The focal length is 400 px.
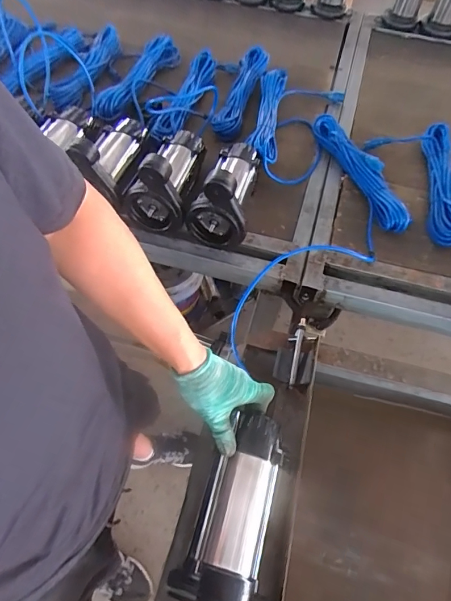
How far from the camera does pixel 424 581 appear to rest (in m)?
0.672

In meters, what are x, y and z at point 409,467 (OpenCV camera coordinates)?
(0.342, 0.311, 0.747)

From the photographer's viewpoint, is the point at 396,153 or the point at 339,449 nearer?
the point at 339,449

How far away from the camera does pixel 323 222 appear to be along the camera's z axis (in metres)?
0.892

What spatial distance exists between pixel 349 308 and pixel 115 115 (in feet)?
2.478

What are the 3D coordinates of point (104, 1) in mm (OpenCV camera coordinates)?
(-450, -1109, 1494)

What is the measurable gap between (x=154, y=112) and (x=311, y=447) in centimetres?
84.3

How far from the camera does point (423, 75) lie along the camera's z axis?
129.3 centimetres

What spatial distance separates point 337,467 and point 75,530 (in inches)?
20.52

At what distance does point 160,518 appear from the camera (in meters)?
1.301

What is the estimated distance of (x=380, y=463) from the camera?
76.2 cm

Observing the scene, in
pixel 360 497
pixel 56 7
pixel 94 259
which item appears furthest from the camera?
pixel 56 7

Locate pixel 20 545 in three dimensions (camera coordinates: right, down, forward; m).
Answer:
(-0.173, 0.208, 0.341)

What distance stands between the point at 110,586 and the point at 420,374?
3.487 ft

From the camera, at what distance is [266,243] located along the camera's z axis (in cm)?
85.0

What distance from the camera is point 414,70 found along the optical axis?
4.261 feet

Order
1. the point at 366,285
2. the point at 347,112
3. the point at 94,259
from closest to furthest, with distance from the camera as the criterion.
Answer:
the point at 94,259
the point at 366,285
the point at 347,112

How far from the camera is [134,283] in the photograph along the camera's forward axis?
45.5 cm

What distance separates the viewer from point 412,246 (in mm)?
867

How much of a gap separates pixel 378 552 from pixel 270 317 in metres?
0.478

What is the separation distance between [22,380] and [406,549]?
721mm

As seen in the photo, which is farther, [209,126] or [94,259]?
[209,126]
